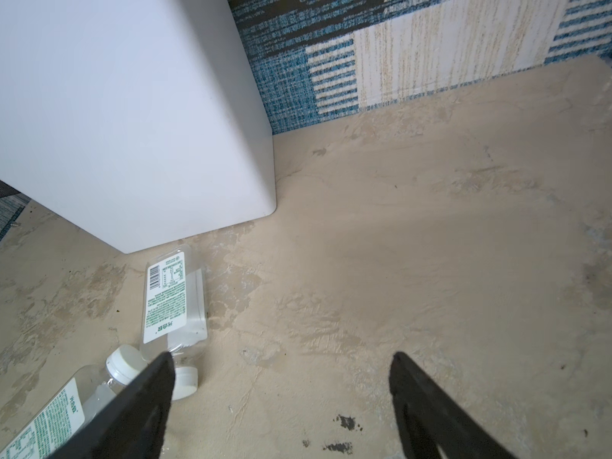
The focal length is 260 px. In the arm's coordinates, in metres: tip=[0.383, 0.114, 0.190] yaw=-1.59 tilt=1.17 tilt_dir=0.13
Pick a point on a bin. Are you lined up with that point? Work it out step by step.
Bin: pixel (99, 119)
Spot straight below the gripper: (343, 416)
Offset right in the image ≈ -0.160 m
Offset up in the image ≈ 0.196 m
Image right, in the arm's axes = (cos(yaw), sin(yaw)) = (cos(-1.59), sin(-1.59)) = (-0.019, -1.000)
Image up, in the arm's axes = (-sin(yaw), cos(yaw)) = (1.000, -0.019)
Move = offset right × image right + offset up × image up = -0.160 × (-0.019, -1.000) + 0.196 × (1.000, -0.019) = (0.199, 0.156) m
Target = tip + move = (0.383, 0.114) + (0.199, 0.156) = (0.582, 0.270) m
Distance to move = √(0.199² + 0.156²) = 0.253 m
Lined up (within 0.02 m)? 0.253 ≥ 0.02, so no
